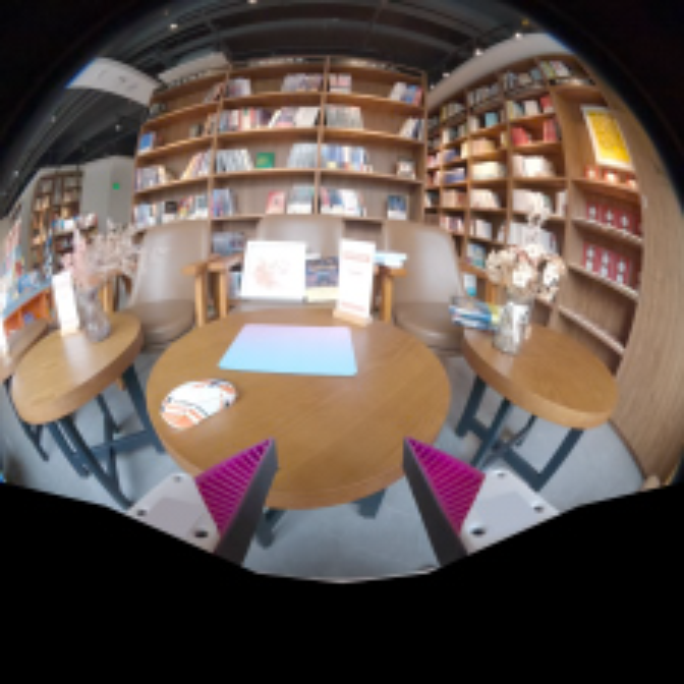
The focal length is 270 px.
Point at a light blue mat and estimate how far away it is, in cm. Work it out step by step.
Location: (291, 349)
Opposite edges: (227, 349), (352, 349)
Size in pixels = 352 - 227 = 125 px
Actual size ≈ 26.1 cm
Depth = focal length · actual size / size in pixels = 270 · 26.1 / 125 = 56.4 cm
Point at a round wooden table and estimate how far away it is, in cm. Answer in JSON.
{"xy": [337, 429], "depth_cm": 34.9}
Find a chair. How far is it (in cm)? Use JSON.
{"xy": [416, 282], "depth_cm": 129.0}
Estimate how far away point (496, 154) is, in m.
1.910
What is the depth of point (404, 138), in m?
1.617
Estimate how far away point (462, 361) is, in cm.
159.7
